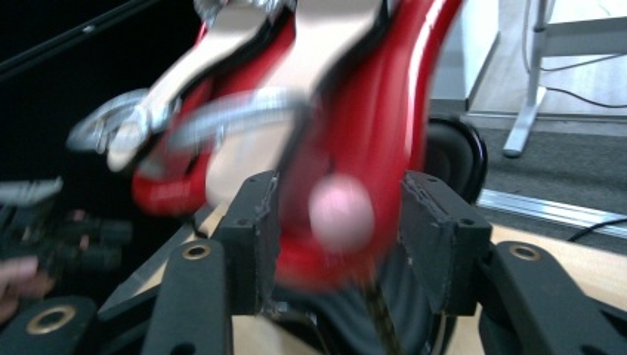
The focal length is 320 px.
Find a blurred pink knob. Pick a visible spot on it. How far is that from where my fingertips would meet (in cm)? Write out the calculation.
Where the fingertips would meet: at (338, 196), depth ~ 11.2 cm
Blurred pink knob: at (340, 212), depth ~ 15.7 cm
Ahead = object depth - fingertip depth = 15.7 - 11.2 = 4.5 cm
Right of the fingertips ~ 0.5 cm
Down from the fingertips ~ 1.1 cm
Straight-line distance = sqrt(ahead**2 + right**2 + down**2) = sqrt(4.5**2 + 0.5**2 + 1.1**2) = 4.7 cm
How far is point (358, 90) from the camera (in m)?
0.211
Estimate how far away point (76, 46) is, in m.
0.893
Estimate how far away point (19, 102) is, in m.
0.827
